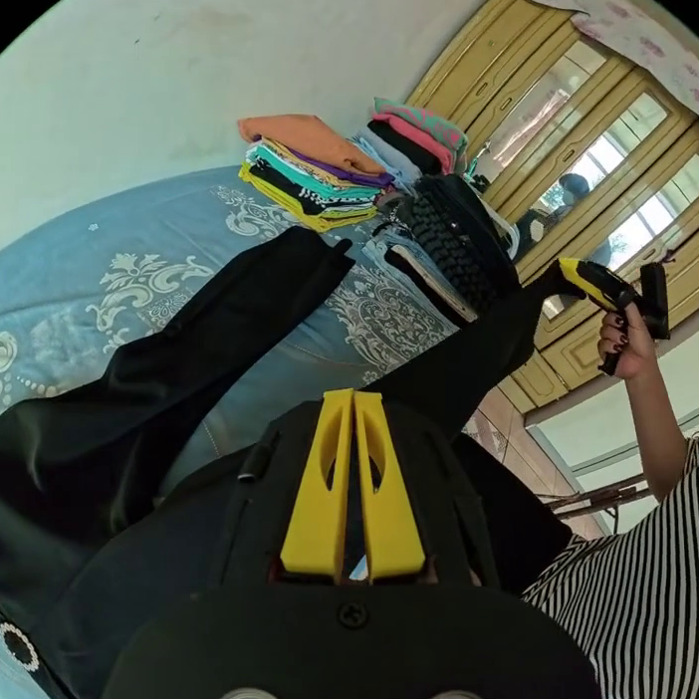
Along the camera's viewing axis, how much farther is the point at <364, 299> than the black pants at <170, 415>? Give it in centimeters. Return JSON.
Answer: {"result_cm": 39.3}
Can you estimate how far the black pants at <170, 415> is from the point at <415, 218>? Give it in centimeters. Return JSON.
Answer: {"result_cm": 78.2}
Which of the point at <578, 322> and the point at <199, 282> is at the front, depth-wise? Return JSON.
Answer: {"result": "point at <199, 282>"}
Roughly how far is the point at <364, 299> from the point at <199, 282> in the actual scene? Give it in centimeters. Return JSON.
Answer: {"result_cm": 42.8}
